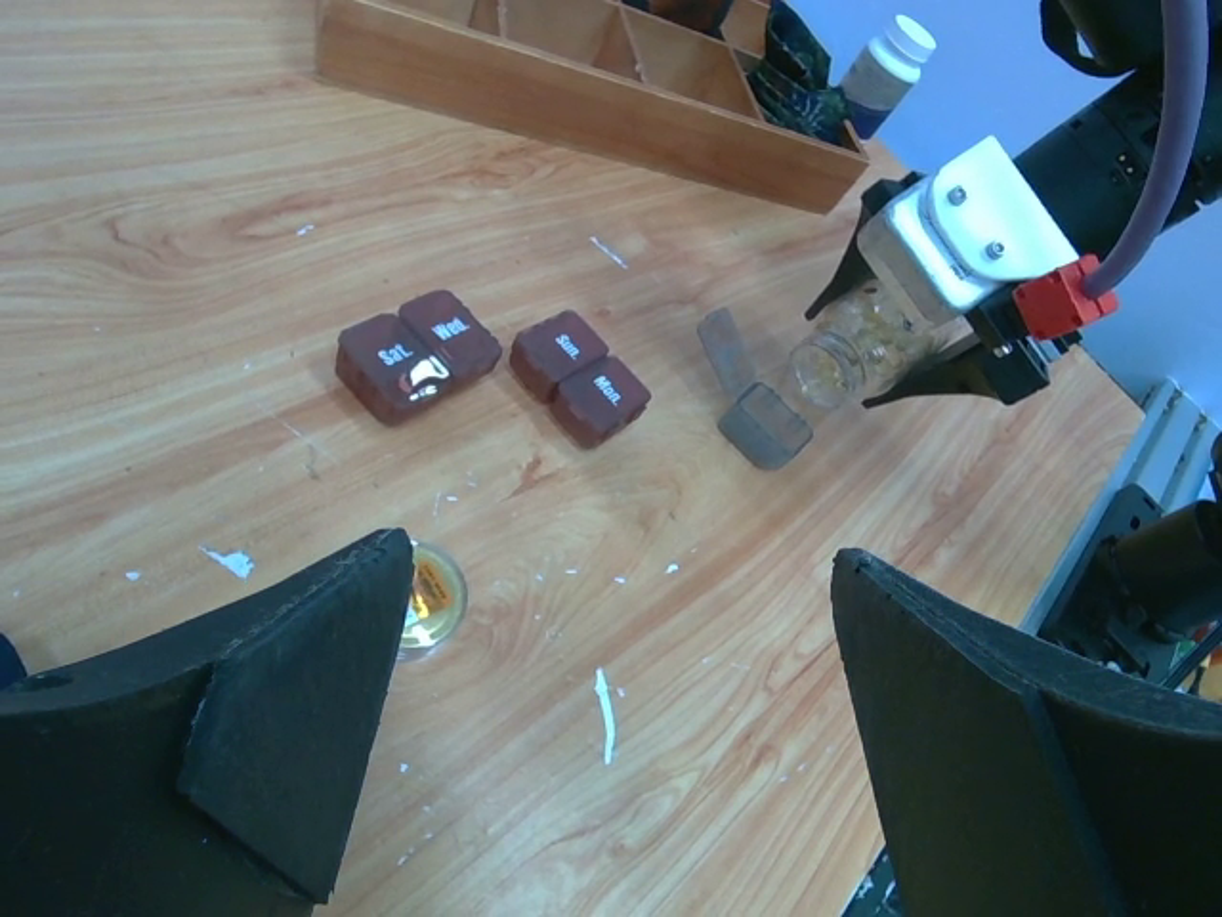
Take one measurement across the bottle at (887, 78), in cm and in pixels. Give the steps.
Real size ≈ 4.5 cm
Endpoints: (859, 56), (904, 92)
Size in pixels = √((904 − 859)² + (92 − 56)²) = 58 px
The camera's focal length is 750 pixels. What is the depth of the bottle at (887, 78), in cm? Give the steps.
Distance = focal length × real size ÷ size in pixels = 750 × 4.5 ÷ 58 = 58.2 cm
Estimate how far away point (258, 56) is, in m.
0.37
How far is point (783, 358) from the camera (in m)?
0.43
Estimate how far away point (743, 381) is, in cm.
36.2
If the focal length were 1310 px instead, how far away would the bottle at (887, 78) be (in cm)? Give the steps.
Distance = focal length × real size ÷ size in pixels = 1310 × 4.5 ÷ 58 = 101.6 cm
